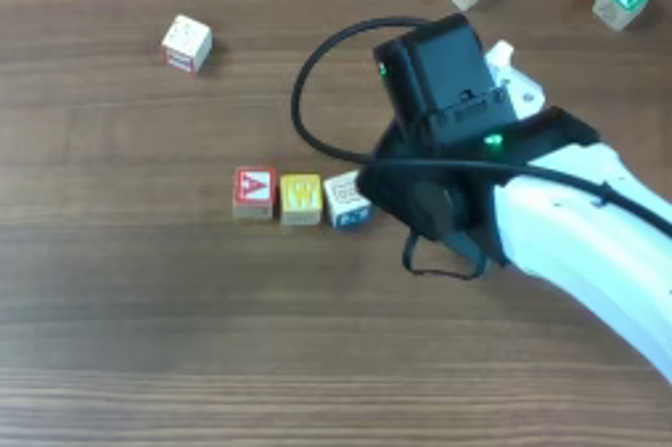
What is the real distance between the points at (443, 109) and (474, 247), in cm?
15.9
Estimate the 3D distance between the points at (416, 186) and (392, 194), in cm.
4.6
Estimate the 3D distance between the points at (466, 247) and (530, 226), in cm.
21.9
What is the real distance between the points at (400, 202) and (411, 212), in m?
0.010
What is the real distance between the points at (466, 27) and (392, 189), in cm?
15.3
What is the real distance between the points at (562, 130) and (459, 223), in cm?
7.2
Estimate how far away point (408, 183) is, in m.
0.800
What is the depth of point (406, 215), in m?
0.823
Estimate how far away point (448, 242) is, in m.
0.826
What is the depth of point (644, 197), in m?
0.573
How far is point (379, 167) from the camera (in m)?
0.820
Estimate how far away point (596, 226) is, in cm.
56.4
